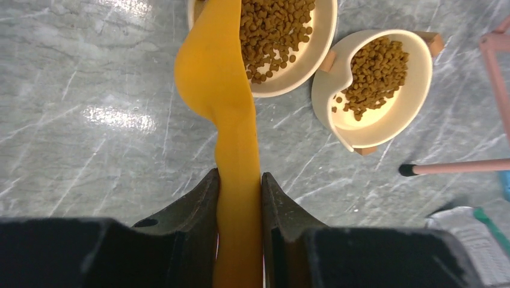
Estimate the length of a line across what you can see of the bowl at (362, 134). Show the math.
Real size ≈ 12.5 cm
Edge pixels: (328, 128), (419, 37)
Size in the image = √((419 − 328)² + (128 − 37)²) = 129 px
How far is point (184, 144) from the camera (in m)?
0.295
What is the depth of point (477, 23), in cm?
33.4
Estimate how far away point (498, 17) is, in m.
0.339
